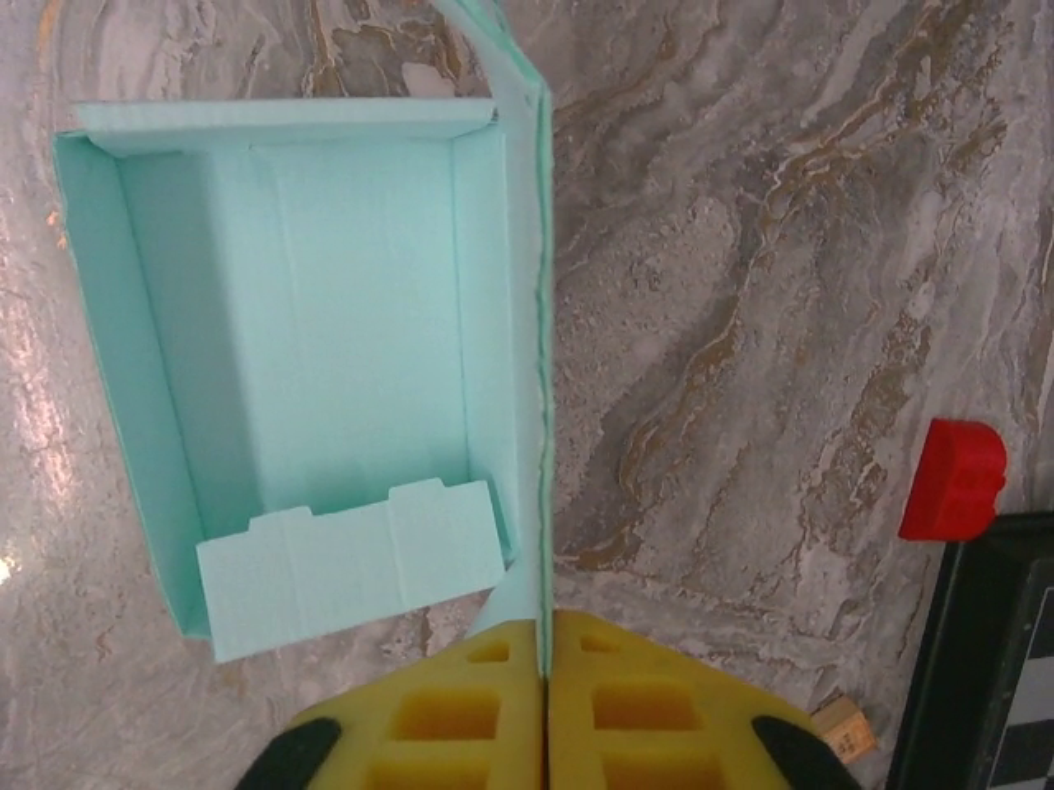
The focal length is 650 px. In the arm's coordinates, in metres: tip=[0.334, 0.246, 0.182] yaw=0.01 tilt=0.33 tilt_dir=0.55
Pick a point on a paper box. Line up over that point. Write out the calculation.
Paper box: at (317, 275)
Spot straight below the gripper: (413, 384)
Gap right in the image ~ -0.030 m
Gap up in the image ~ 0.041 m
Image right, in the arm's axes = (cos(yaw), sin(yaw)) = (cos(0.01), sin(0.01)) = (1.000, 0.010)
Image up, in the arm's axes = (-sin(yaw), cos(yaw)) = (-0.010, 1.000)
Move = gap right * image right + gap up * image up = -0.030 * (1.000, 0.010) + 0.041 * (-0.010, 1.000) = (-0.030, 0.041) m
Target = tip + move = (0.334, 0.246) + (-0.030, 0.041) = (0.304, 0.287) m
Length of the move = sqrt((-0.030)**2 + 0.041**2) = 0.051 m
Lined up already (within 0.02 m)? 0.051 >= 0.02, so no
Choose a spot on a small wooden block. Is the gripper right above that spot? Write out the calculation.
Small wooden block: at (840, 723)
Spot straight below the gripper: (413, 384)
Gap right in the image ~ 0.210 m
Gap up in the image ~ -0.204 m
Image right, in the arm's axes = (cos(yaw), sin(yaw)) = (cos(0.01), sin(0.01)) = (1.000, 0.010)
Image up, in the arm's axes = (-sin(yaw), cos(yaw)) = (-0.010, 1.000)
Move = gap right * image right + gap up * image up = 0.210 * (1.000, 0.010) + (-0.204) * (-0.010, 1.000) = (0.212, -0.202) m
Target = tip + move = (0.334, 0.246) + (0.212, -0.202) = (0.546, 0.044) m
Length of the move = sqrt(0.212**2 + (-0.202)**2) = 0.293 m
Lined up (within 0.02 m)? 0.293 >= 0.02, so no
